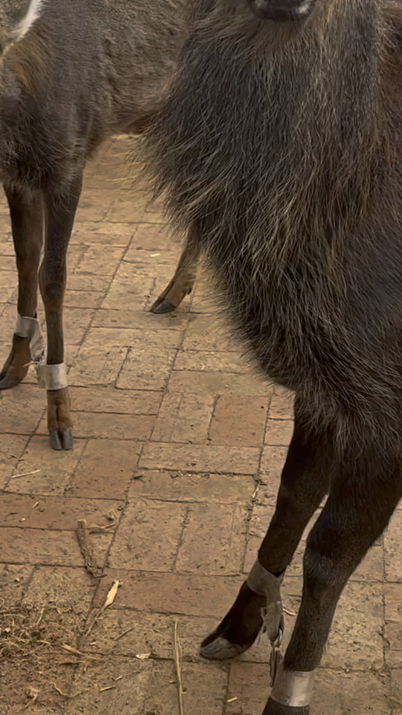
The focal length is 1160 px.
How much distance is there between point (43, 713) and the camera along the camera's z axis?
10.6ft

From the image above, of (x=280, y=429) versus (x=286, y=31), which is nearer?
(x=286, y=31)

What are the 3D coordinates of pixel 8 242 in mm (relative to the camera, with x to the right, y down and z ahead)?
(-1112, -666, 6712)

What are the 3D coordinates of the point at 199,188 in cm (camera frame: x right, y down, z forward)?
(0, -42, 289)

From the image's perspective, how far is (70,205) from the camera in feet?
15.5

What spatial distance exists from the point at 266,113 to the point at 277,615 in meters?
1.35

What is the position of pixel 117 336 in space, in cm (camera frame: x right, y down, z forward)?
(-40, -10, 555)

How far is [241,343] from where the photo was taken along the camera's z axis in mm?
3104

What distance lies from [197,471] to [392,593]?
98cm

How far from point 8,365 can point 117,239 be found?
1.83m

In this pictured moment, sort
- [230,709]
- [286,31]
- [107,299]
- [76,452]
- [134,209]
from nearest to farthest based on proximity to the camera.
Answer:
[286,31] → [230,709] → [76,452] → [107,299] → [134,209]

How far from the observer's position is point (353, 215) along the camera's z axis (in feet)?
9.23

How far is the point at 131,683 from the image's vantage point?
132 inches

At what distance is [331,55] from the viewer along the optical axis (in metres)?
2.76

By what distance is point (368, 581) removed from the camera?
380 cm

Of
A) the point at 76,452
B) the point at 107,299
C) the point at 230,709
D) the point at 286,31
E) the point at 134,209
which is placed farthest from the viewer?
the point at 134,209

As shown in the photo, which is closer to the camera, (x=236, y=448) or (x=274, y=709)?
(x=274, y=709)

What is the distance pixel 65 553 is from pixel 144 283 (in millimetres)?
2467

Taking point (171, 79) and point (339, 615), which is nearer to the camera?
point (171, 79)

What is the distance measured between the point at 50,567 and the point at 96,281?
102 inches

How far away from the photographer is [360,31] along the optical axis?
281 centimetres

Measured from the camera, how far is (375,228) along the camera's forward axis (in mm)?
2820

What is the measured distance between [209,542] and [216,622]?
1.36 feet
